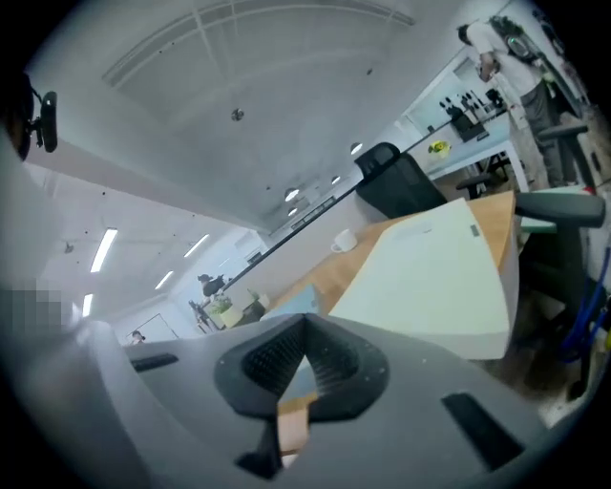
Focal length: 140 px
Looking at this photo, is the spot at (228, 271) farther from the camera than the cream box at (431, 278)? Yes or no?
yes

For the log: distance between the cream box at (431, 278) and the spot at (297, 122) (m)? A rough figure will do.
approx. 4.20 m

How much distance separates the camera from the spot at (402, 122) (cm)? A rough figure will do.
approx. 346 cm

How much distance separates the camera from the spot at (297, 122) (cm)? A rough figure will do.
approx. 303 cm

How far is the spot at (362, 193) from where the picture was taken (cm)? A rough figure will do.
approx. 83 cm

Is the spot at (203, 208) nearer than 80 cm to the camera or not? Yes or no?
no

